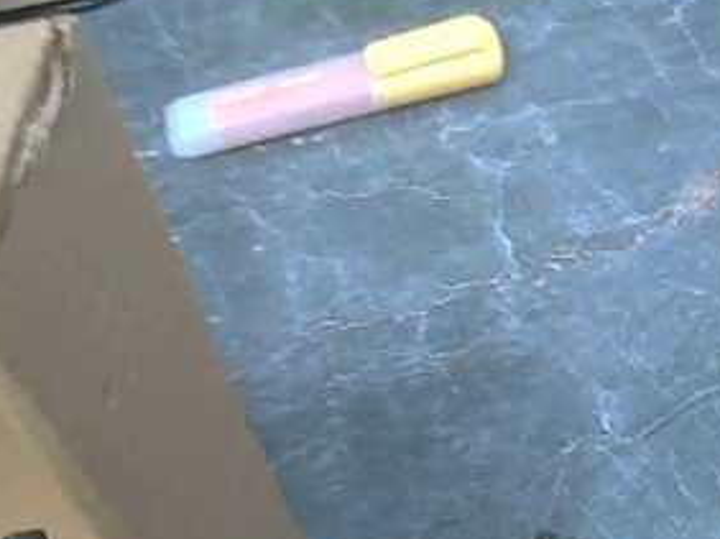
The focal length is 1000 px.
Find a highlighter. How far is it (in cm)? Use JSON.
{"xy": [445, 57], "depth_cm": 33.0}
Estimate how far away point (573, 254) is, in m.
0.309
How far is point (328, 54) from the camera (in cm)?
36.2
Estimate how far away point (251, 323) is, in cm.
32.4
